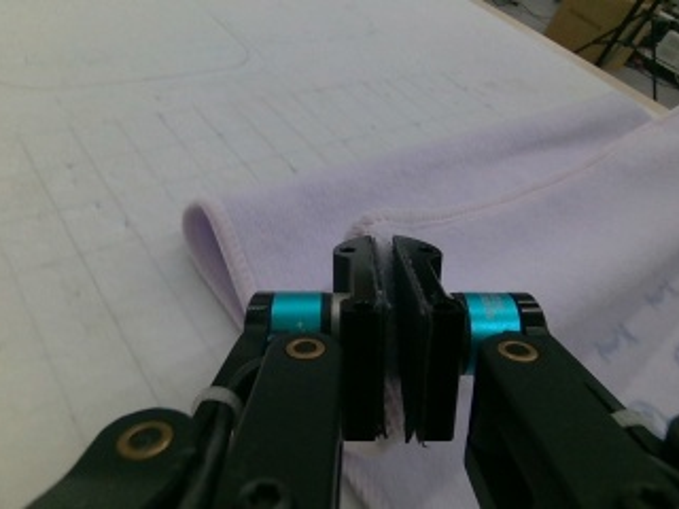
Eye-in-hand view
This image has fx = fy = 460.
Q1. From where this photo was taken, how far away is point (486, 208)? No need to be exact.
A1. 0.20 metres

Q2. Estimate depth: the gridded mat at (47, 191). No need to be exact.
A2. 0.17 metres

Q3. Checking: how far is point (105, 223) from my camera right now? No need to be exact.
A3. 0.17 metres

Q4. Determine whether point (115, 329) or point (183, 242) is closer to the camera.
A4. point (115, 329)

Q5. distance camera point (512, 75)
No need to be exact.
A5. 0.38 metres

